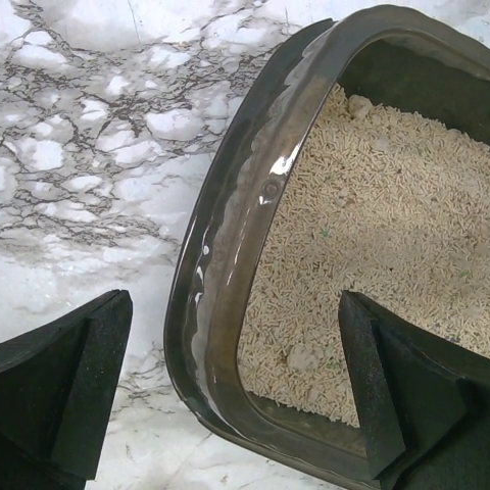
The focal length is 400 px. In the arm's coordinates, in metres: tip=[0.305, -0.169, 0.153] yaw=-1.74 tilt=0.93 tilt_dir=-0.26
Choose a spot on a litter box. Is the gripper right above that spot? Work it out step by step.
Litter box: pixel (390, 55)
Where the gripper would land: (230, 296)
Error right in the image ~ 0.084 m
Error up in the image ~ 0.123 m
Image right, in the arm's axes = (cos(yaw), sin(yaw)) = (cos(-1.74), sin(-1.74)) = (-0.168, -0.986)
Image up, in the arm's axes = (-sin(yaw), cos(yaw)) = (0.986, -0.168)
Move = error right * image right + error up * image up = 0.084 * (-0.168, -0.986) + 0.123 * (0.986, -0.168) = (0.107, -0.103) m
Target = tip + move = (0.305, -0.169) + (0.107, -0.103) = (0.412, -0.272) m
Distance to move = sqrt(0.107**2 + (-0.103)**2) = 0.149 m
Lined up (within 0.02 m)? 0.149 >= 0.02, so no
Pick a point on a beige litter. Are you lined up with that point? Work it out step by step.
Beige litter: pixel (402, 211)
Where the gripper would land: (230, 296)
Error right in the image ~ 0.129 m
Error up in the image ~ 0.052 m
Image right, in the arm's axes = (cos(yaw), sin(yaw)) = (cos(-1.74), sin(-1.74)) = (-0.168, -0.986)
Image up, in the arm's axes = (-sin(yaw), cos(yaw)) = (0.986, -0.168)
Move = error right * image right + error up * image up = 0.129 * (-0.168, -0.986) + 0.052 * (0.986, -0.168) = (0.030, -0.136) m
Target = tip + move = (0.305, -0.169) + (0.030, -0.136) = (0.335, -0.305) m
Distance to move = sqrt(0.030**2 + (-0.136)**2) = 0.139 m
Lined up (within 0.02 m)? 0.139 >= 0.02, so no
